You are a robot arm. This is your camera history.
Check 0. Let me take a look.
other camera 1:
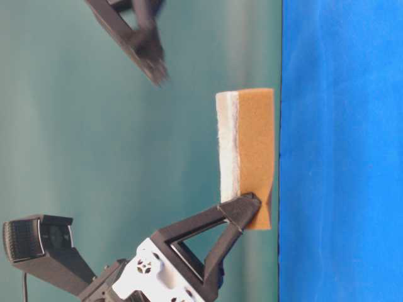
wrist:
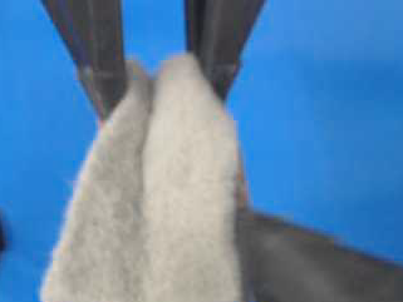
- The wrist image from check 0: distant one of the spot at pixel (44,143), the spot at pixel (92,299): spot at pixel (44,143)
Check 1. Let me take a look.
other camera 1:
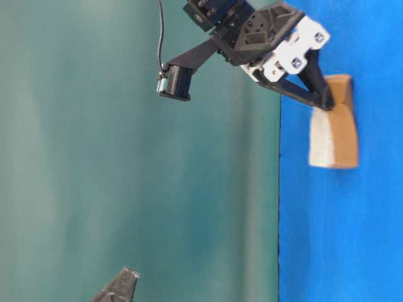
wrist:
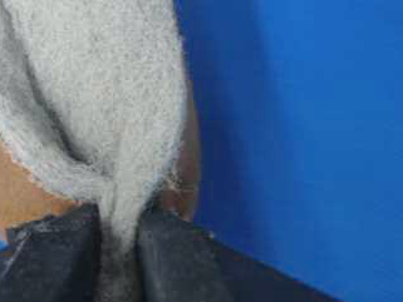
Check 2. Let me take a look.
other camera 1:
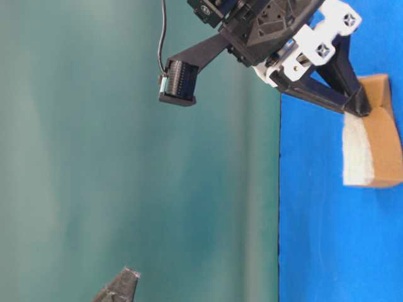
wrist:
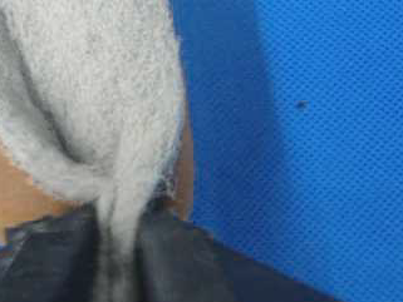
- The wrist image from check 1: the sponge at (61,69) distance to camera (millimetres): 161
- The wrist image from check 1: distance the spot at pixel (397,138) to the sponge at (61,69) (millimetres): 91
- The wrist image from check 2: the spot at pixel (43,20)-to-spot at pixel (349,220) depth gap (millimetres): 36
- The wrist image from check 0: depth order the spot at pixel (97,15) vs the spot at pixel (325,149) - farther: spot at pixel (325,149)
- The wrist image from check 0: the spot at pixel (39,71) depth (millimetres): 506
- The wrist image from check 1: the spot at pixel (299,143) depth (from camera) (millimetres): 205
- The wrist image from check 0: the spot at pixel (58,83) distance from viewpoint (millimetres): 500
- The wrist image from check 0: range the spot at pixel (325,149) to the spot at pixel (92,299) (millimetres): 266
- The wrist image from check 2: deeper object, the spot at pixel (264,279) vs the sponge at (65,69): sponge at (65,69)
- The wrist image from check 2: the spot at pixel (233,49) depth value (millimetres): 203
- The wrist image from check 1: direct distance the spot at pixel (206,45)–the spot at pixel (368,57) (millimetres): 42
